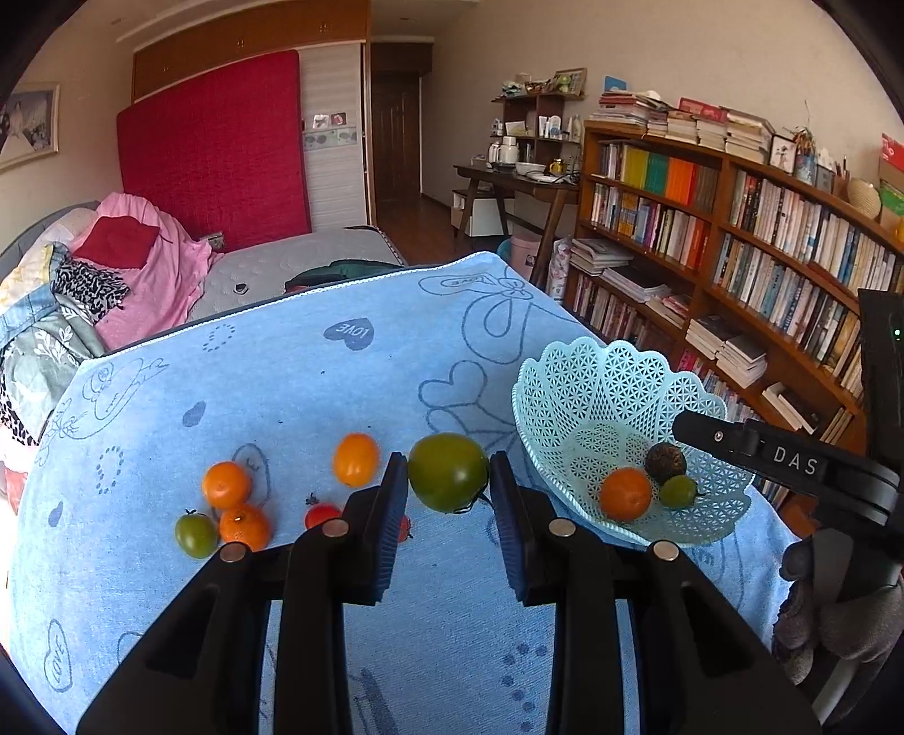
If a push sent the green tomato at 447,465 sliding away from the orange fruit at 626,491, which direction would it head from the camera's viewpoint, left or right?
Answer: left
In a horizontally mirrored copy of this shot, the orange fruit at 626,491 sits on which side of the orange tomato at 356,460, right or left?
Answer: left
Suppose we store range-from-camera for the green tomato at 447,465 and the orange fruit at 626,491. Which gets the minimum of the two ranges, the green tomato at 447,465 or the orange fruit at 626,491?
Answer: the green tomato
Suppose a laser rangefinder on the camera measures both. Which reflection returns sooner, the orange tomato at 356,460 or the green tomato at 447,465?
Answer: the green tomato
